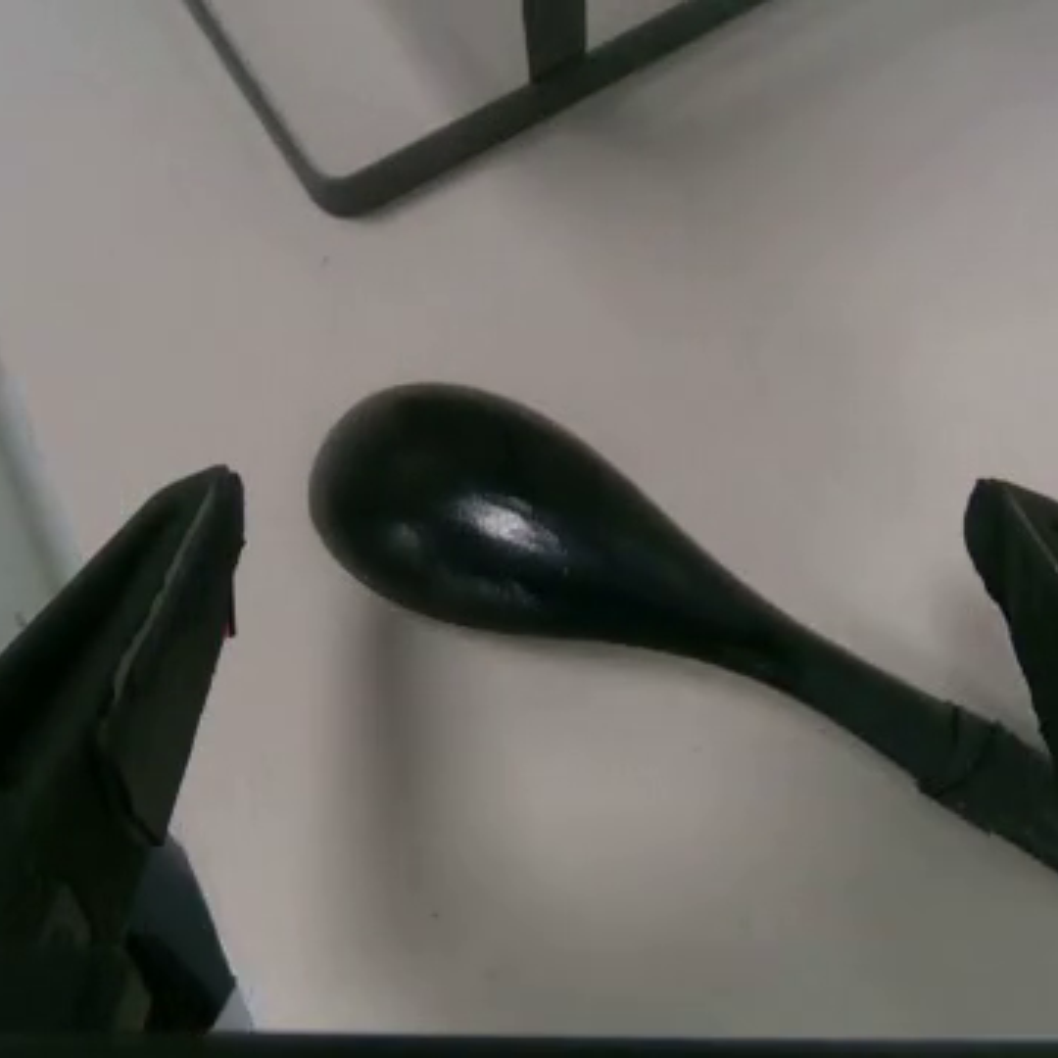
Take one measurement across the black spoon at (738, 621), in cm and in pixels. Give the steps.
Real size ≈ 13.8 cm
Endpoints: (320, 447), (1020, 738)
Size in the image = √((1020 − 320)² + (738 − 447)²) = 758 px
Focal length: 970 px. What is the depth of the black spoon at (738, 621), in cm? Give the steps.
Distance from the camera = focal length × real size / size in the image = 970 × 13.8 / 758 = 17.7 cm
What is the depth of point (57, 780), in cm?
7.7
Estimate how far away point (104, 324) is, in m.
0.187
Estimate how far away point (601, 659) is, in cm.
18.2
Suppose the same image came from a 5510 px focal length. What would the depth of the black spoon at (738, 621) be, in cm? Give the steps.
Distance from the camera = focal length × real size / size in the image = 5510 × 13.8 / 758 = 100.3 cm
